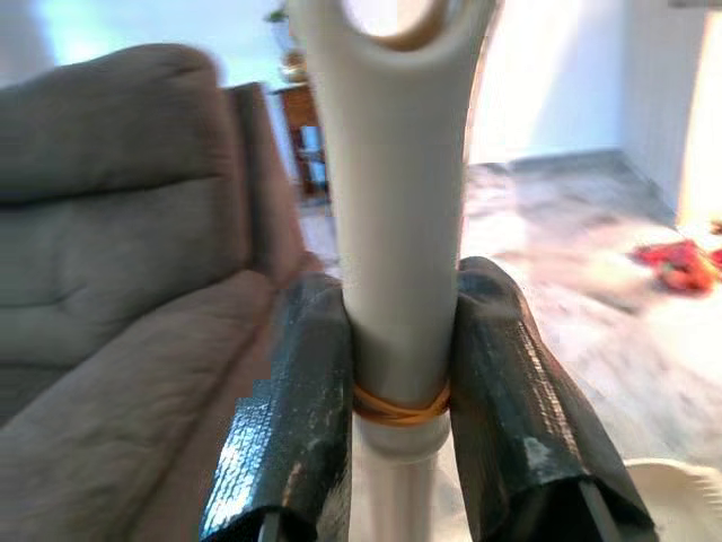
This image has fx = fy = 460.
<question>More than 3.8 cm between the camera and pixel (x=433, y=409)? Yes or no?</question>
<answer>Yes</answer>
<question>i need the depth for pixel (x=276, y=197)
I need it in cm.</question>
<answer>About 95.7 cm from the camera.</answer>
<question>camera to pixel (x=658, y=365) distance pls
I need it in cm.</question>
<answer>It's about 124.3 cm away.</answer>
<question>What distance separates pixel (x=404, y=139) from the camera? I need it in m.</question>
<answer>The camera is 0.062 m from pixel (x=404, y=139).</answer>
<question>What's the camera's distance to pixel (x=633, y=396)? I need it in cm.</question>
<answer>Looks like 116.3 cm.</answer>
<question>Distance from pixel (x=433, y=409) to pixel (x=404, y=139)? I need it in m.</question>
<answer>About 0.052 m apart.</answer>
